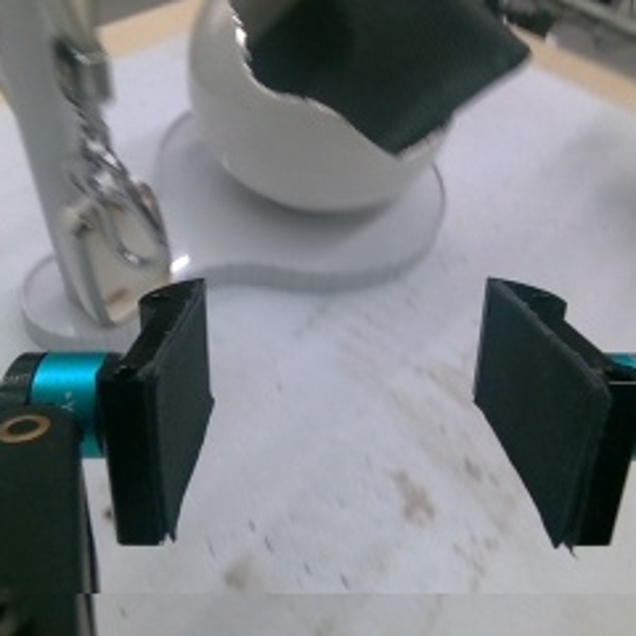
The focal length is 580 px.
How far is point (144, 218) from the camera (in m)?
0.215
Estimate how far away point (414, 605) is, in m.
0.204
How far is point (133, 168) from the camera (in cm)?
33.1
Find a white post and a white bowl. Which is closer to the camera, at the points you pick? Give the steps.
White post: pixel (56, 160), depth ≈ 19.2 cm
White bowl: pixel (303, 133), depth ≈ 24.6 cm
Comparison: 19.2 < 24.6
Closer: white post
